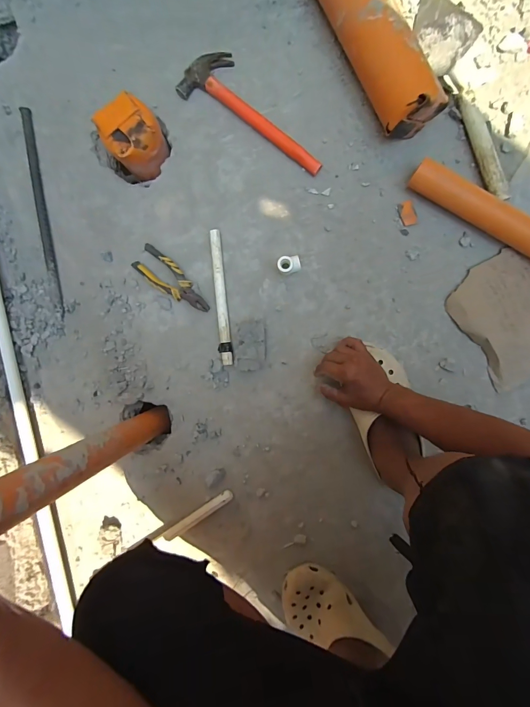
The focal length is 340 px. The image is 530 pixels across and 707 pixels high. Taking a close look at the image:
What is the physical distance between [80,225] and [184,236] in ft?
0.703

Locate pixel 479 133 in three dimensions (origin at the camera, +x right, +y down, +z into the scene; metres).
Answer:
(0.391, -0.403, 0.570)

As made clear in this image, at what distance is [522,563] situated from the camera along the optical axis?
0.638 ft

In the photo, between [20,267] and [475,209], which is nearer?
[475,209]

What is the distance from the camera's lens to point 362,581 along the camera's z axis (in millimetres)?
686

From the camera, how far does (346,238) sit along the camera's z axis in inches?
25.39

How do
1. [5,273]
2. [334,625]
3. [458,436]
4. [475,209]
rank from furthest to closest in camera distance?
[5,273]
[334,625]
[475,209]
[458,436]

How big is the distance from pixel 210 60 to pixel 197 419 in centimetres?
70.4

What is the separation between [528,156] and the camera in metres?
0.581

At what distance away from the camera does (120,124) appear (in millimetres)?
615

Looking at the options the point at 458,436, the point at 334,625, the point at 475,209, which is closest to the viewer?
the point at 458,436

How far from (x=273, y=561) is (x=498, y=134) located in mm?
931

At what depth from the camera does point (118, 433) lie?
61.2 centimetres

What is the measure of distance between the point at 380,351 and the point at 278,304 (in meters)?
0.218

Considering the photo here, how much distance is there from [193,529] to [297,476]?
9.20 inches

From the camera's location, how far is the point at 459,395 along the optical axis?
0.636m

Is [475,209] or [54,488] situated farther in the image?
[475,209]

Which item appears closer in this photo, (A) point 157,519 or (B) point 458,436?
(B) point 458,436

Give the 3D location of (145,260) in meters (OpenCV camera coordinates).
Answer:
(-0.237, -0.190, 0.683)

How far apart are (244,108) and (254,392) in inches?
21.97

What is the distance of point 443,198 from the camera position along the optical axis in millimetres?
584

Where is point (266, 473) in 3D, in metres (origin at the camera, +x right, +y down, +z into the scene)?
(0.005, 0.233, 0.693)

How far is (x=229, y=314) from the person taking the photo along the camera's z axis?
0.689 metres
